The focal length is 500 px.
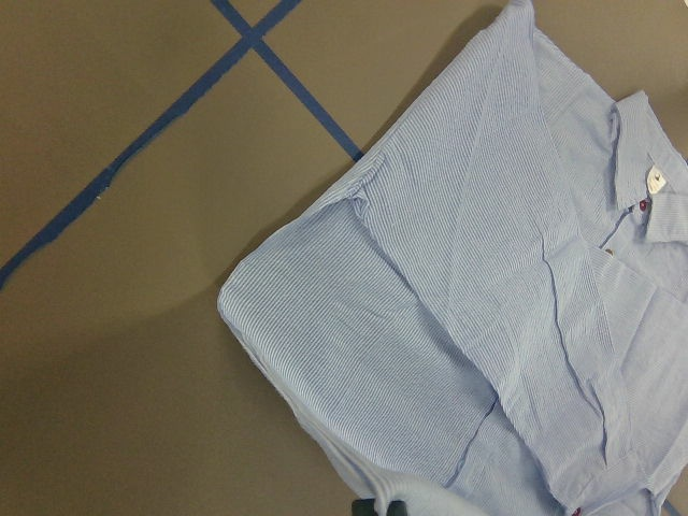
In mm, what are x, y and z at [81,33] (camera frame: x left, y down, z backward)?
(169, -146, -319)

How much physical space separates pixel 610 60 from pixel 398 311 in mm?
337

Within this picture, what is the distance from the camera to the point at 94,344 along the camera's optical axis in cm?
33.1

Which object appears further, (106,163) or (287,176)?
(287,176)

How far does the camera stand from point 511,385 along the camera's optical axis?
0.465 m

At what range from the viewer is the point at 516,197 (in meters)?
0.458

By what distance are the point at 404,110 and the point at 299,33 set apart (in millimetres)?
102

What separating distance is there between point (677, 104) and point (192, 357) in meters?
0.557

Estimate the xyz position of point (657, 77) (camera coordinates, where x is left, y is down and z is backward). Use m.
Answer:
(-0.330, -0.193, -0.525)

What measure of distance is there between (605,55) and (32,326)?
54.9 centimetres

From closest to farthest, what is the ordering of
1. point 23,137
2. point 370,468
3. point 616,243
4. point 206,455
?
point 370,468
point 23,137
point 206,455
point 616,243

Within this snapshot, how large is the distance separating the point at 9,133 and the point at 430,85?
308mm

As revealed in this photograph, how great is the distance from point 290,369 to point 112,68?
24.4 cm

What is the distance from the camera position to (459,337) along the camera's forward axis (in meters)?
0.441

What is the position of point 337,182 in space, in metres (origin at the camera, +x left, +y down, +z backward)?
(0.006, -0.061, -0.389)

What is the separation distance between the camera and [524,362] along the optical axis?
0.470 meters

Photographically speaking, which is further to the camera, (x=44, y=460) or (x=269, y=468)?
(x=269, y=468)

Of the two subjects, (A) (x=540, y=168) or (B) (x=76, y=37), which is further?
(A) (x=540, y=168)

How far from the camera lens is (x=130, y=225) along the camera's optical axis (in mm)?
336

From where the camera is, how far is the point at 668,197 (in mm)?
534

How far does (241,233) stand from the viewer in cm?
36.5

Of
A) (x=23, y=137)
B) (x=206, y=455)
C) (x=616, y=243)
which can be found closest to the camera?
(x=23, y=137)

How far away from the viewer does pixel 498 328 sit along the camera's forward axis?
0.455m
